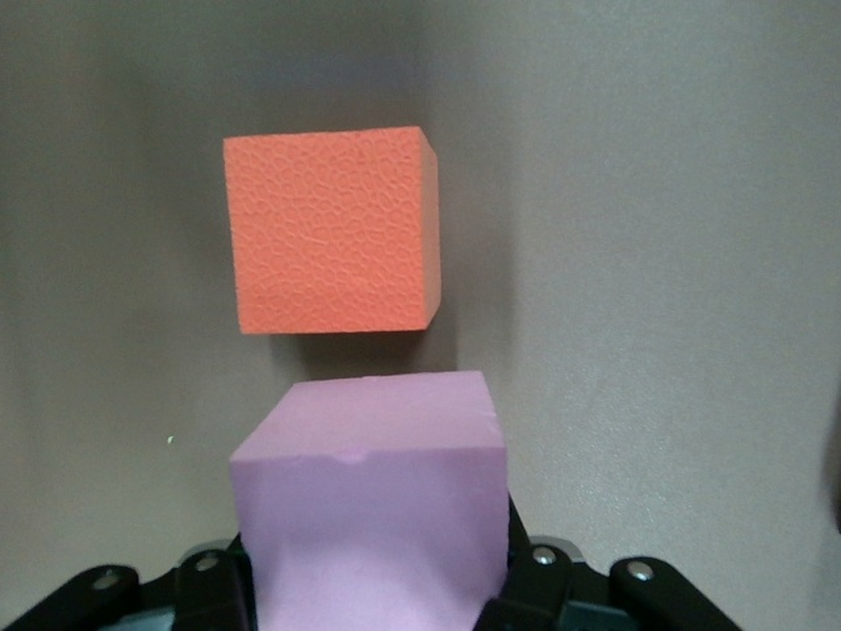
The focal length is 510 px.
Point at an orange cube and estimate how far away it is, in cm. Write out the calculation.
Location: (333, 229)
Endpoints: (329, 132), (341, 333)
Apparent size = √((341 - 329)² + (333 - 132)²) = 201 px
Physical size ≈ 5.9 cm
Distance = focal length × physical size / apparent size = 510 × 5.9 / 201 = 15.0 cm
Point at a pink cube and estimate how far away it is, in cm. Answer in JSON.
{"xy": [375, 494], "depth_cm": 10.6}
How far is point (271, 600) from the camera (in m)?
0.112
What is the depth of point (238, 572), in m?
0.109
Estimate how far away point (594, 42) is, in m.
0.189
